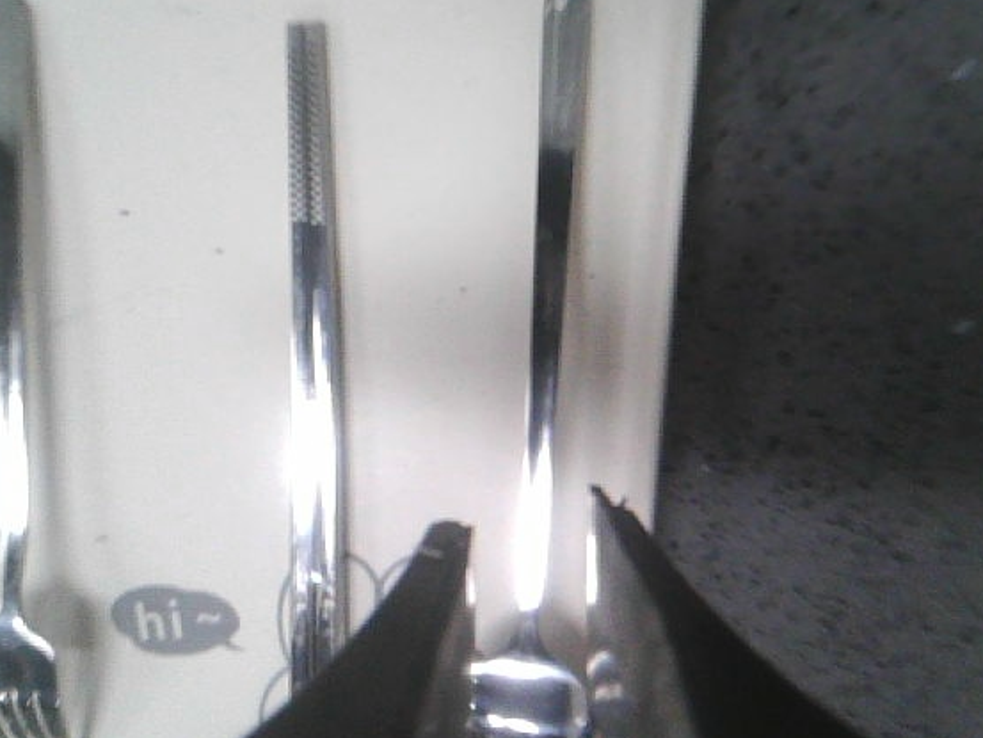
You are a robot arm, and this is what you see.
Looking through the wrist camera, on which side of the gripper would you not find the fork seen at (4,658): left or right? Answer: right
Which side edge of the image is the fork seen at (4,658) not nearer to than the spoon seen at (530,721), right or left? Answer: right
